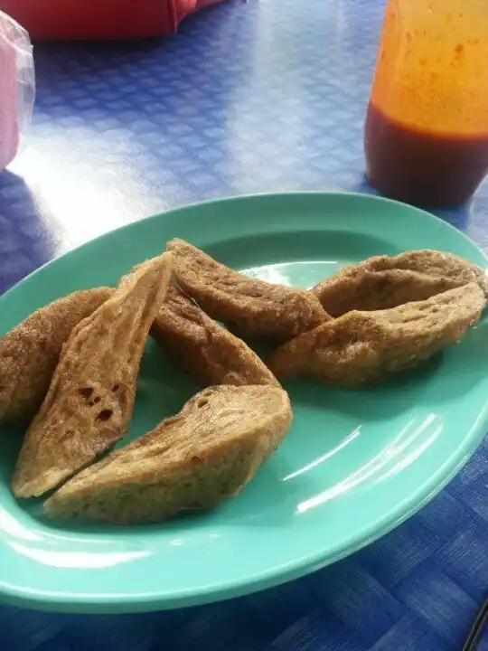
estimated depth of the fried banana fritter at (182,459) - 38cm
estimated depth of the point at (397,423) - 42cm
estimated depth of the point at (270,480) - 40cm
estimated depth of the point at (477,312) - 45cm
estimated depth of the point at (173,363) - 47cm
